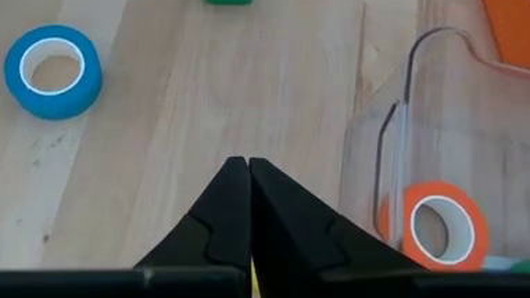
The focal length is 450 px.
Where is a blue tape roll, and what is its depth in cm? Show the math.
Pixel: (47, 42)
Endpoints: (33, 31), (75, 115)
Apparent size = sqrt((75 - 33)^2 + (115 - 31)^2) = 94 px
Actual size ≈ 6.5 cm
Depth = focal length * actual size / apparent size = 450 * 6.5 / 94 = 31.1 cm
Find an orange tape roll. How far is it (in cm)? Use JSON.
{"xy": [439, 194], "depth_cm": 29.2}
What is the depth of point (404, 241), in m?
0.281
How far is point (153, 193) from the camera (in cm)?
30.1
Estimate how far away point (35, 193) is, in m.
0.293
